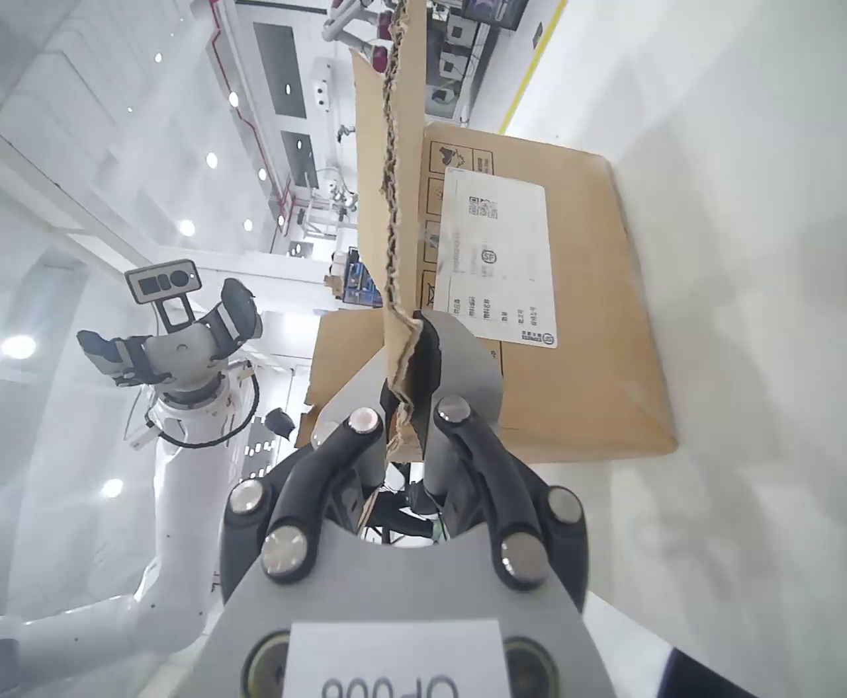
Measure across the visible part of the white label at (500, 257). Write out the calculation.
True size ≈ 7.2 cm
Endpoints: (438, 252), (550, 262)
Size in pixels = √((550 - 438)² + (262 - 252)²) = 112 px
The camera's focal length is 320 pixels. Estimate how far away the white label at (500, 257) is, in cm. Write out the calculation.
Depth = focal length × true size / size in pixels = 320 × 7.2 / 112 = 20.6 cm
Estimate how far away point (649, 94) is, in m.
0.204
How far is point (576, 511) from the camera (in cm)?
6.5
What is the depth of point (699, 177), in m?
0.166
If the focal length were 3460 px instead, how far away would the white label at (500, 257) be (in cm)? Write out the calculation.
Depth = focal length × true size / size in pixels = 3460 × 7.2 / 112 = 222.4 cm
